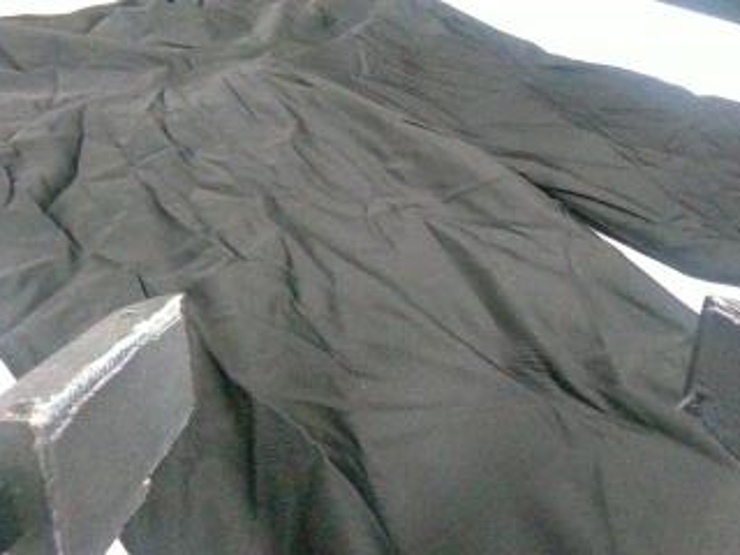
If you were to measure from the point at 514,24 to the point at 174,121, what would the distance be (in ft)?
0.946

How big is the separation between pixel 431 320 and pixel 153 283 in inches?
3.91

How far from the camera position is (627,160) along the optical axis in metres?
0.266

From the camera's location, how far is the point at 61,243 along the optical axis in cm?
19.2

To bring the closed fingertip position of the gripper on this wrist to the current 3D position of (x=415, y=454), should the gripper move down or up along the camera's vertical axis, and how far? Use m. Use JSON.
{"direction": "down", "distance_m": 0.044}

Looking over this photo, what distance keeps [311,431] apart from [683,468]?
0.357 ft

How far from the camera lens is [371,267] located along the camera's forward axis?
196 mm

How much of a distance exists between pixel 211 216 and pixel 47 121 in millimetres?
112

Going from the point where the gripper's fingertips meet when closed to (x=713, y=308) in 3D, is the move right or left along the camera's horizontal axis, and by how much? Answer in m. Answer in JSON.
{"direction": "right", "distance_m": 0.040}

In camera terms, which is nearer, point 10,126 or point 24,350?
point 24,350

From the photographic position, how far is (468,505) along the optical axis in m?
0.135

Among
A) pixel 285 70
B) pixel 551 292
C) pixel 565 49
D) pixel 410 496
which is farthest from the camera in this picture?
pixel 565 49

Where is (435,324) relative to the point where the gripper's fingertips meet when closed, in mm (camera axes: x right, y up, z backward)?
(8, -9, -65)

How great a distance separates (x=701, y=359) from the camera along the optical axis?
82 millimetres

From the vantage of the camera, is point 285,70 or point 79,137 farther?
point 285,70

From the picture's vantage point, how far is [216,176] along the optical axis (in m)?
0.224

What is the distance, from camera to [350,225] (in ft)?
0.692

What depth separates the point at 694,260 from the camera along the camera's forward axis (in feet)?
0.715

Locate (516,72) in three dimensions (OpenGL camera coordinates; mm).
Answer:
(99, 137, -330)

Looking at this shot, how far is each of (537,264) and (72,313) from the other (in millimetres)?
168

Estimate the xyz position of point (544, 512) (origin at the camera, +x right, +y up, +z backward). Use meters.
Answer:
(0.048, -0.064, -0.134)

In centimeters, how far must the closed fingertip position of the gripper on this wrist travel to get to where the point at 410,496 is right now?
5.7

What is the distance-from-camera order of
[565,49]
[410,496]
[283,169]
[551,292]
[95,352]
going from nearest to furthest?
[95,352] → [410,496] → [551,292] → [283,169] → [565,49]

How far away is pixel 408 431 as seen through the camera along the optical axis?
0.491 ft

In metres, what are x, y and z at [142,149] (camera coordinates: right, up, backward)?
(-0.103, 0.058, -0.233)

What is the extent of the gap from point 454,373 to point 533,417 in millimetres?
28
